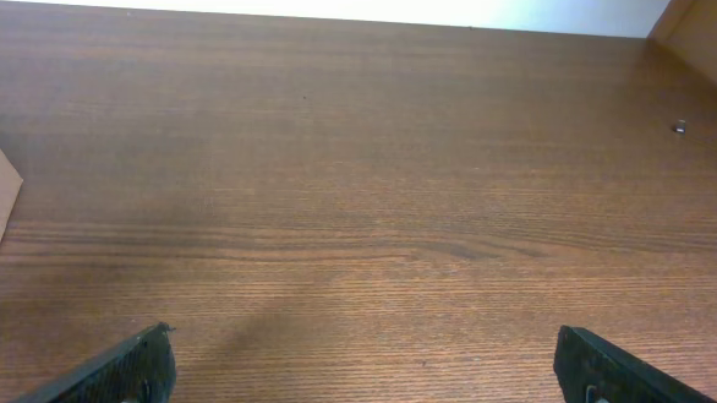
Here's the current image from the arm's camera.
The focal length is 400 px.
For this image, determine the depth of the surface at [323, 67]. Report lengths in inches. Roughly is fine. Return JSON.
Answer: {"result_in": 18}
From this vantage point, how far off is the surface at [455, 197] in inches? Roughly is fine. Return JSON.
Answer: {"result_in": 13}
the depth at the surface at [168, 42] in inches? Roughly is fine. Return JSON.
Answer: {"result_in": 19}
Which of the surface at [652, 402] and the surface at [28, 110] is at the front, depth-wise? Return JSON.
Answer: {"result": "surface at [652, 402]"}
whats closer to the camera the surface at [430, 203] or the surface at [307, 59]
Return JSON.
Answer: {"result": "surface at [430, 203]"}
